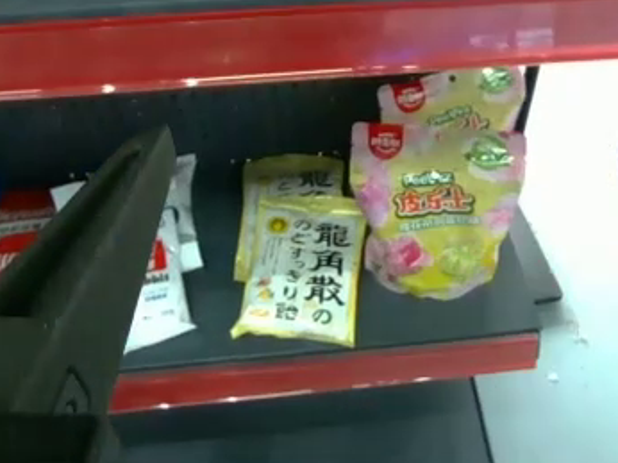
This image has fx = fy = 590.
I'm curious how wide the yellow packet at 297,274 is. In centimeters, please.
12.5 centimeters
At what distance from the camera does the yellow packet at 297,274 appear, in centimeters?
68.2 centimeters
